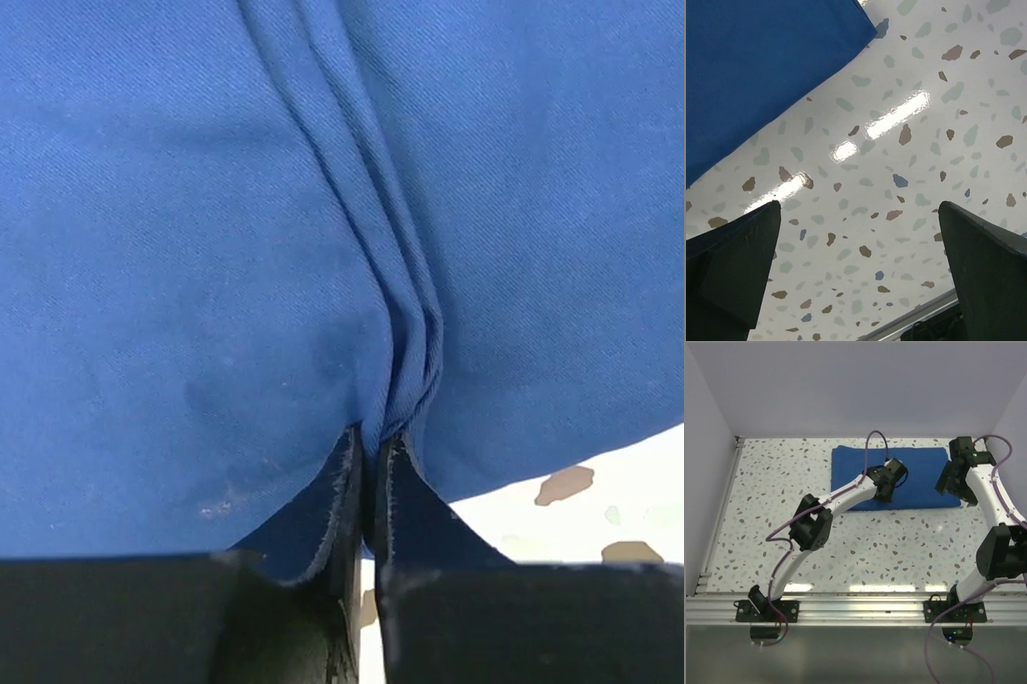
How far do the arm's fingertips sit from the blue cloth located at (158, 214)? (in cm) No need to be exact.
8
